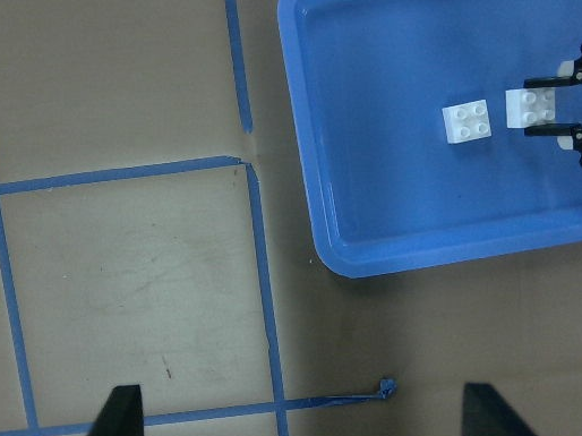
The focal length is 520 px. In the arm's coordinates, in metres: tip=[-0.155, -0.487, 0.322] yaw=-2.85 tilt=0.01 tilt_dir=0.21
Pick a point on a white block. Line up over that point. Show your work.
White block: at (530, 107)
Where the gripper would land: (283, 226)
Error right in the picture: about 0.204 m
Error up in the picture: about 0.105 m
Picture right, in the arm's axes = (cos(yaw), sin(yaw)) = (cos(-2.85), sin(-2.85)) = (-0.958, -0.287)
Picture up, in the arm's axes = (-sin(yaw), cos(yaw)) = (0.287, -0.958)
Move = error right * picture right + error up * picture up = 0.204 * (-0.958, -0.287) + 0.105 * (0.287, -0.958) = (-0.165, -0.159) m
Target = tip + move = (-0.155, -0.487) + (-0.165, -0.159) = (-0.320, -0.646) m
Length of the move = sqrt((-0.165)^2 + (-0.159)^2) = 0.229 m
Lined up already (within 0.02 m)? 0.229 >= 0.02, so no
